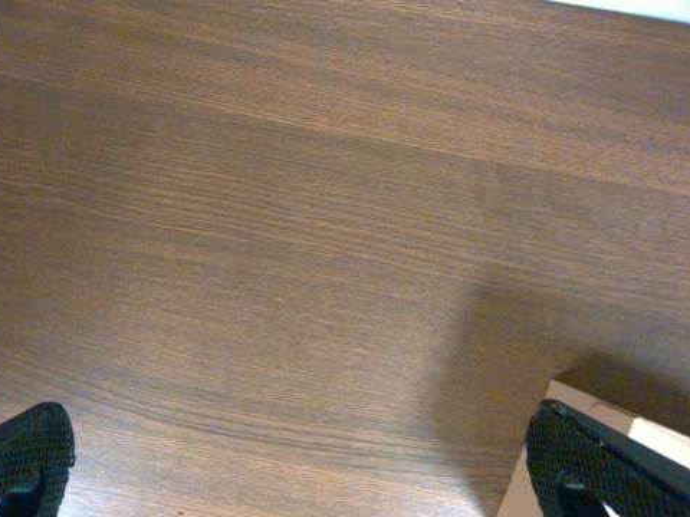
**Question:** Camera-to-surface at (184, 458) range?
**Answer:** 37.9 cm.

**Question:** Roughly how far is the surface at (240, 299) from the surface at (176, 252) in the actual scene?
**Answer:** 6.9 cm.

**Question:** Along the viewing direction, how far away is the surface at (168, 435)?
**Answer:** 37.9 cm.

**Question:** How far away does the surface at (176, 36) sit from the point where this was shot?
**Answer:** 39.8 cm.

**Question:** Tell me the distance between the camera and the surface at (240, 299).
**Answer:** 39.0 cm.

